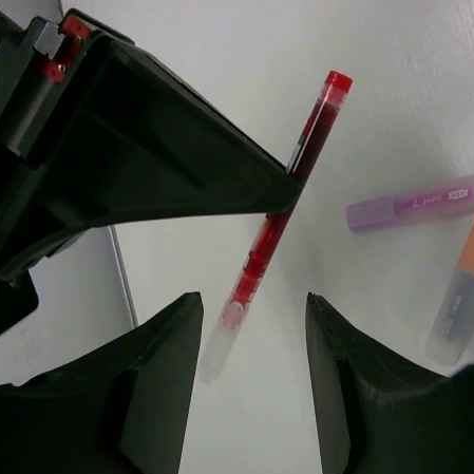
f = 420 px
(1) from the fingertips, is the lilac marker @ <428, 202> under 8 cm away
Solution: No
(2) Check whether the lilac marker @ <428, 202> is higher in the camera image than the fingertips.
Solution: Yes
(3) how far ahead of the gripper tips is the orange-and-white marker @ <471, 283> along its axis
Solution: 82 mm
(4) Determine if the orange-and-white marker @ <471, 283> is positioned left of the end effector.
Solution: No
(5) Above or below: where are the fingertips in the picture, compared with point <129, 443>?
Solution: Above
